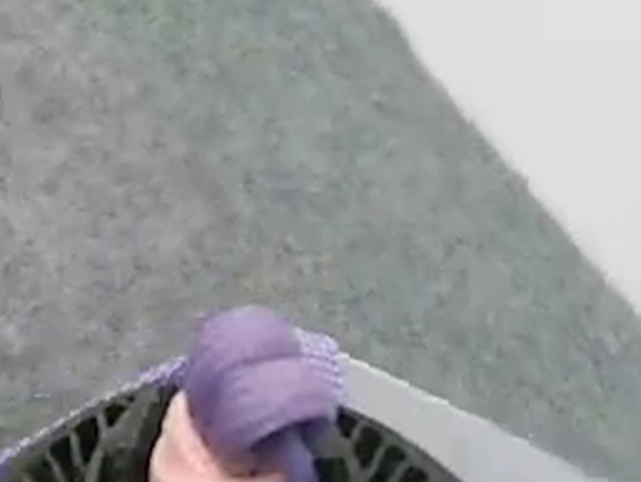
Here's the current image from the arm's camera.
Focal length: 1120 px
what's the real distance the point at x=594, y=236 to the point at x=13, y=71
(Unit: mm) 269 mm
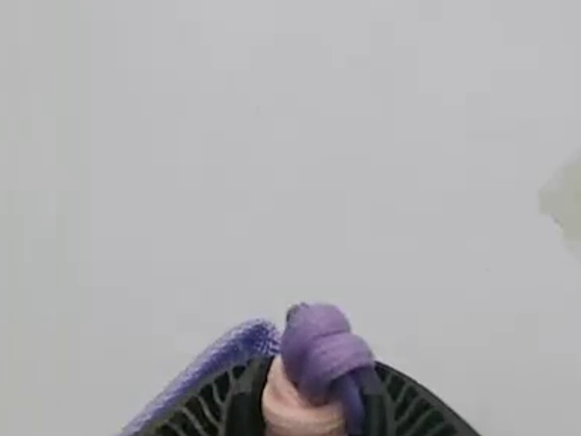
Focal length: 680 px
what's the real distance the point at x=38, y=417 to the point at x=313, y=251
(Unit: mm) 209 mm
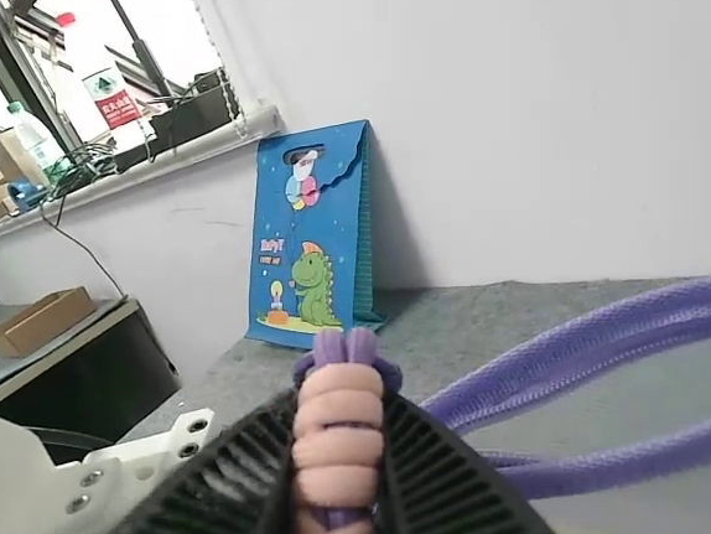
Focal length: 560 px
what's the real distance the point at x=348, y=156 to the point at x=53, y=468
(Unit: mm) 519 mm
